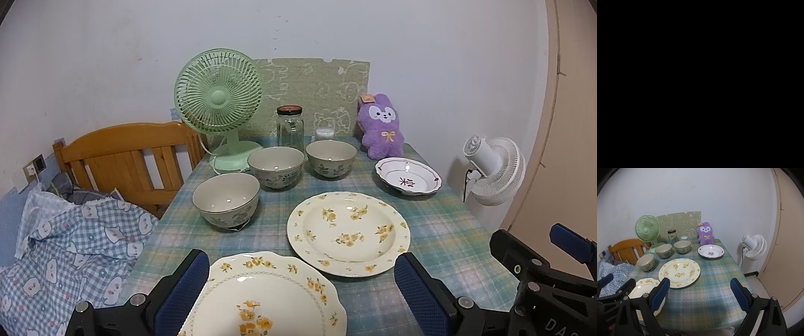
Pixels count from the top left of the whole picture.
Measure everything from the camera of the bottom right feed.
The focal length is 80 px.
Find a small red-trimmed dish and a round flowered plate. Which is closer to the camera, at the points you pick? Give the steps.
Small red-trimmed dish: pixel (711, 252), depth ≈ 55.2 cm
Round flowered plate: pixel (679, 271), depth ≈ 40.3 cm
Compare the depths: 40.3 < 55.2
Answer: round flowered plate
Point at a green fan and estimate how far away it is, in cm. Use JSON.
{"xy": [648, 231], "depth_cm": 45.8}
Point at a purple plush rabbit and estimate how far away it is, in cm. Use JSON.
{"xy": [706, 235], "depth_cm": 63.6}
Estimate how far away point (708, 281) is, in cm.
35.1
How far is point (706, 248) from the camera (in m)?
0.58
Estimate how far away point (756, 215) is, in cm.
66.0
